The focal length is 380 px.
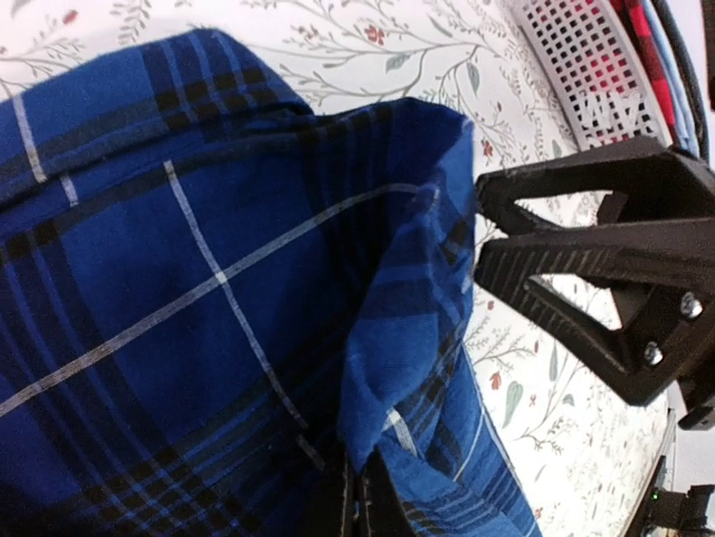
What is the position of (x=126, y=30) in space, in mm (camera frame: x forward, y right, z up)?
(125, -99, 102)

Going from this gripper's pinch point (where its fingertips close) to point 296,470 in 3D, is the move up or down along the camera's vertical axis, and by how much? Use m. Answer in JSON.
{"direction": "down", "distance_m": 0.026}

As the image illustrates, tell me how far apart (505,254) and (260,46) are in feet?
0.48

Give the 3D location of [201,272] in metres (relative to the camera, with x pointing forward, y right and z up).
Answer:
(0.116, -0.049, -0.003)

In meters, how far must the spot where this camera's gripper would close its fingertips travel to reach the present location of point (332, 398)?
0.05

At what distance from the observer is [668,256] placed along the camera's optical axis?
0.237 ft

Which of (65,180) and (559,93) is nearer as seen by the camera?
(65,180)

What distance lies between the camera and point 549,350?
25.3 centimetres

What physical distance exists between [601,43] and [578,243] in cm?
29.7

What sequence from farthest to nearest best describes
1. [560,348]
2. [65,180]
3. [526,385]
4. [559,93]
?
[559,93]
[560,348]
[526,385]
[65,180]

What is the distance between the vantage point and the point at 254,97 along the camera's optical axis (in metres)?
0.12

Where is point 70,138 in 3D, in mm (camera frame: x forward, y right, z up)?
(85, -82, 36)

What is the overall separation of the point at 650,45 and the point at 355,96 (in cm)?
24.8

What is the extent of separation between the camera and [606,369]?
0.324 feet

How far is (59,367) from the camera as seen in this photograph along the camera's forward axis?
8.3cm

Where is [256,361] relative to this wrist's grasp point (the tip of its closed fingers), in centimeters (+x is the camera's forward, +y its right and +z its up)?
(3.3, -3.4, 1.8)

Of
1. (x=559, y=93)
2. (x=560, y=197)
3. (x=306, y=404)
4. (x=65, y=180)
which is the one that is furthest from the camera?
(x=559, y=93)

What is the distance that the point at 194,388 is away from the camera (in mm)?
111

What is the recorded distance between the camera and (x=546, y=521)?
0.779 ft

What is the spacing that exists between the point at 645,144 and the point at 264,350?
0.16 m

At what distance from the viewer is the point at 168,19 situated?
0.444 ft

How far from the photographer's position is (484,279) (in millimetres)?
104

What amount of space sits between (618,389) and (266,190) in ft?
0.45

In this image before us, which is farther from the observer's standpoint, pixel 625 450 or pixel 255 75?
pixel 625 450

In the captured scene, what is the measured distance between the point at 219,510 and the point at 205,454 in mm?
23

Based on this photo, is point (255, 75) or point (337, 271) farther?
point (337, 271)

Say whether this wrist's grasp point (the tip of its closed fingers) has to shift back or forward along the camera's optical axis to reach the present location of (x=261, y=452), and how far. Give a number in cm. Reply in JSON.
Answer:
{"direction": "forward", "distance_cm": 3.0}
